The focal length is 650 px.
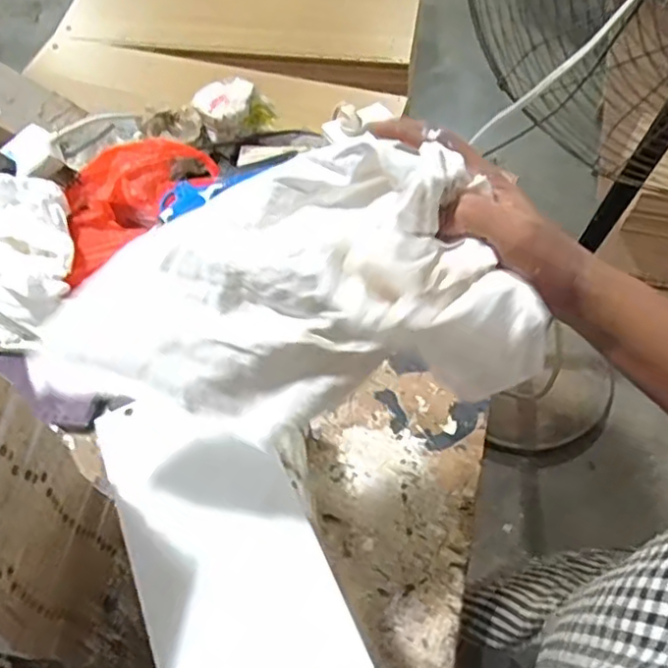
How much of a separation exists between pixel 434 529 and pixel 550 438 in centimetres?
85.4

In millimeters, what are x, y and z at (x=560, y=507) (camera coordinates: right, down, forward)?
(457, 350, 1304)

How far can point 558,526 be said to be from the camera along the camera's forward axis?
4.234ft

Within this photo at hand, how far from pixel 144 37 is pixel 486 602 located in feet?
4.671

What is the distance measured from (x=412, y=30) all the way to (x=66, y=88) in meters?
0.777

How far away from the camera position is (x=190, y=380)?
0.393 meters

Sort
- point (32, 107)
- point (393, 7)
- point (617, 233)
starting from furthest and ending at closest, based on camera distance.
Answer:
1. point (393, 7)
2. point (617, 233)
3. point (32, 107)

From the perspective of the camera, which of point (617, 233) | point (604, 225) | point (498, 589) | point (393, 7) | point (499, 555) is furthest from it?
point (393, 7)

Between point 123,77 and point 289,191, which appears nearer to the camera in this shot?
point 289,191

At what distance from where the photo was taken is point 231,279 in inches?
14.94

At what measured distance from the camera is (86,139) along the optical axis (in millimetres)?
748

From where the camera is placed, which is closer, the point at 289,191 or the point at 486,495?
the point at 289,191

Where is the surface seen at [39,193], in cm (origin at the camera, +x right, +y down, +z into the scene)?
(-30.5, -14.6, 66.9)

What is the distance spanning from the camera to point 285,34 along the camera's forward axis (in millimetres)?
1450

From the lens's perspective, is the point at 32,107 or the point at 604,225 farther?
the point at 604,225

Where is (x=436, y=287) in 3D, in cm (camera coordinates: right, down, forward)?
(5.8, -2.6, 36.3)

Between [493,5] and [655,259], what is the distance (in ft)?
3.125

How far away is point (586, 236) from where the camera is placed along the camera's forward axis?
1037 mm

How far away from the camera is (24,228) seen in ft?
2.145

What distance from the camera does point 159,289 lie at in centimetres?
40.1

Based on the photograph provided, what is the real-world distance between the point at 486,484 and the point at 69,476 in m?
0.989

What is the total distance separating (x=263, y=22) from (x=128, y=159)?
0.903 m

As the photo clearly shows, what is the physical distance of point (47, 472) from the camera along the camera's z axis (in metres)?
0.449
